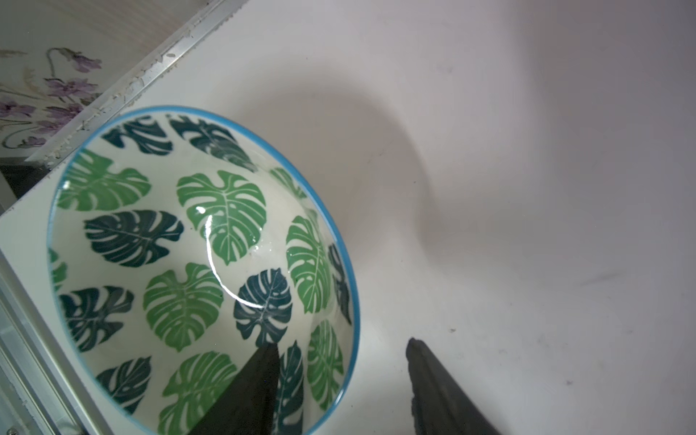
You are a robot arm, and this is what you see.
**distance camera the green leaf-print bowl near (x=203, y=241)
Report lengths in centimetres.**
13.1

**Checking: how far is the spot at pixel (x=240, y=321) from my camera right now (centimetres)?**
13.3

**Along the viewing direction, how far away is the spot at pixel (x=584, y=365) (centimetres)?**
11.9

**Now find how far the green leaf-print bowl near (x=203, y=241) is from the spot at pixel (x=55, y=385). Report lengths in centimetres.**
19.5

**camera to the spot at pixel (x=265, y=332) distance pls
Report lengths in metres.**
0.128

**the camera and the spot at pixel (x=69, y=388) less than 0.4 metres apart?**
yes

